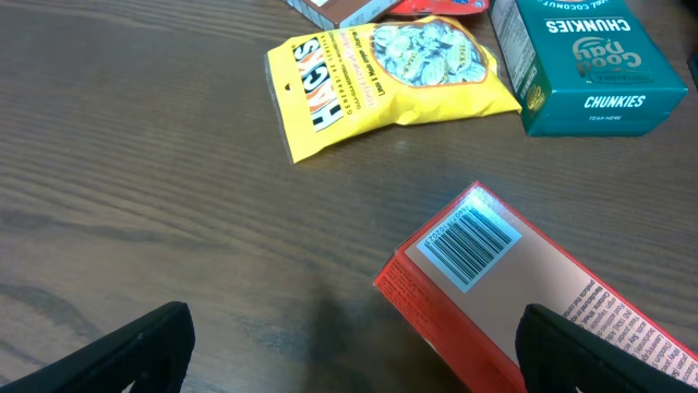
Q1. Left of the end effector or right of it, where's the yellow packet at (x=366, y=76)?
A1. right

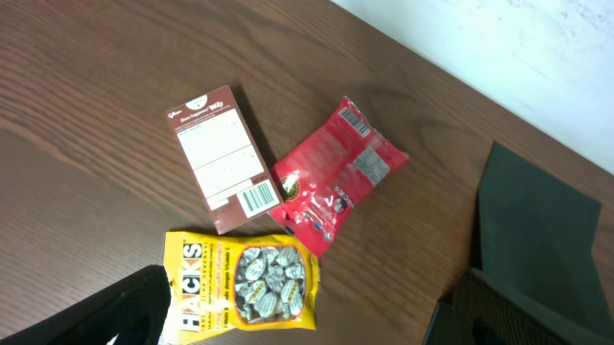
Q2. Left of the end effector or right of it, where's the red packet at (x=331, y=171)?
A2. right

